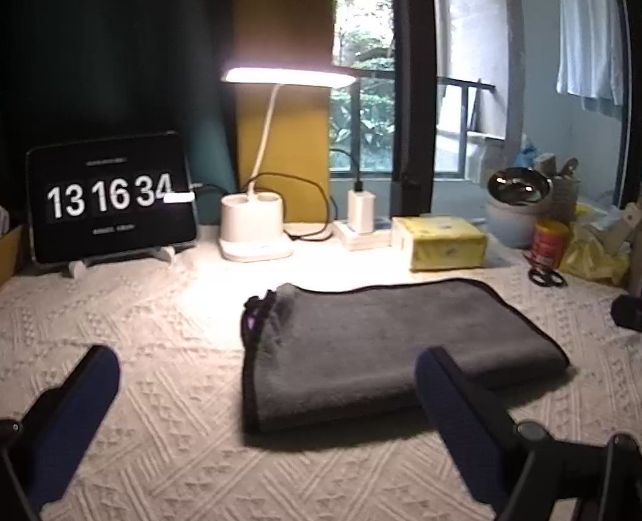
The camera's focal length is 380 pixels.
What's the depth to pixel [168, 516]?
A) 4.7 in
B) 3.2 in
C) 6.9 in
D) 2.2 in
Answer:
C
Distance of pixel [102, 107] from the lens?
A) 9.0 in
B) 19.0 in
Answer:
B
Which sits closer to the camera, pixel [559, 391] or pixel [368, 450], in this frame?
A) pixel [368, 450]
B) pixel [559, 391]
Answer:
A
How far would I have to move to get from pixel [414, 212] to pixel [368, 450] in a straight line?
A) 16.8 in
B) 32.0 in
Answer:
A
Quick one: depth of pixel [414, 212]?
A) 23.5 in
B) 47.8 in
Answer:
A
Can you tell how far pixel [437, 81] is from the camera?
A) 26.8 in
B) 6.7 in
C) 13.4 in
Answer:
A
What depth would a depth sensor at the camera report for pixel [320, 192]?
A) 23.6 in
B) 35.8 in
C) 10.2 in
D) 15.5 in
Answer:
A
